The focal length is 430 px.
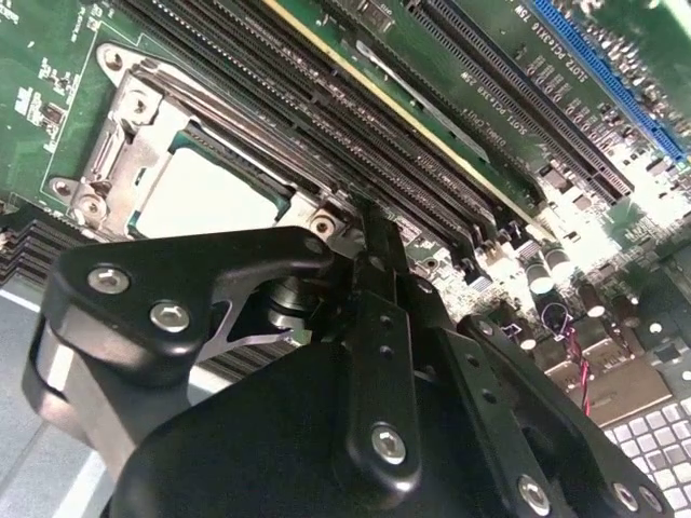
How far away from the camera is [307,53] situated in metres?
0.120

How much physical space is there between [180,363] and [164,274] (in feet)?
0.061

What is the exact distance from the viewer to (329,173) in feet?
0.477

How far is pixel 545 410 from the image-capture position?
0.095 meters

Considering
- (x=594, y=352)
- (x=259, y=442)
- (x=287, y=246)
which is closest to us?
(x=259, y=442)

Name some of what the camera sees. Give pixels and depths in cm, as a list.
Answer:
- cpu [206,199]: 14.7 cm

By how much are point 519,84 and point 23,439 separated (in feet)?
0.683

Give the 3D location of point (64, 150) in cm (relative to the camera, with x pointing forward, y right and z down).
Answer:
(14.8, -9.8, -3.7)

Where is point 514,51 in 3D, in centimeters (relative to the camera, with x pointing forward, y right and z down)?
(11.9, 4.8, -5.8)

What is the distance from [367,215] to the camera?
0.150 metres

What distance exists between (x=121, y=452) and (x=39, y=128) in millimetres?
130

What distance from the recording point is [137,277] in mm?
75

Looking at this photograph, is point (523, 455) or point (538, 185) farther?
point (538, 185)

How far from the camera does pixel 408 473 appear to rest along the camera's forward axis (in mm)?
60

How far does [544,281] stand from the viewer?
0.159m

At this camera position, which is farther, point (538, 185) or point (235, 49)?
point (538, 185)

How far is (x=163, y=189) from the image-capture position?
0.478 ft

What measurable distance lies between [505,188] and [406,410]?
0.088 metres
